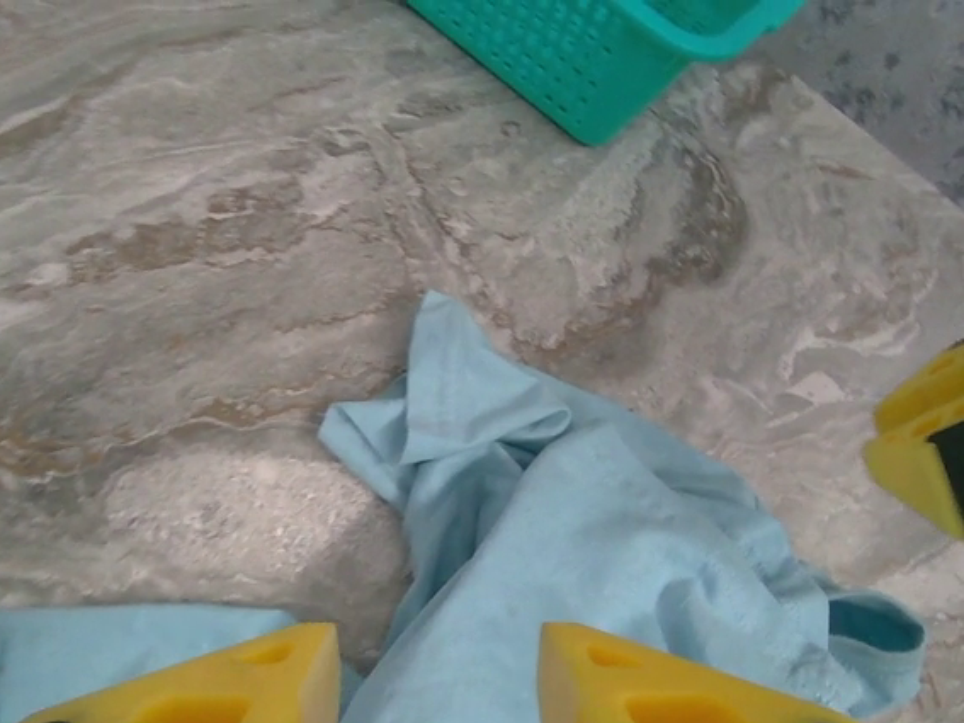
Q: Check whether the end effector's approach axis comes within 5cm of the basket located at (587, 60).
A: No
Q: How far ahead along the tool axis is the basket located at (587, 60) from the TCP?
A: 32.7cm from the fingertips.
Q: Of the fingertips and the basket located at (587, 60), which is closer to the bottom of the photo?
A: The fingertips are nearer the bottom of the photo than the basket located at (587, 60).
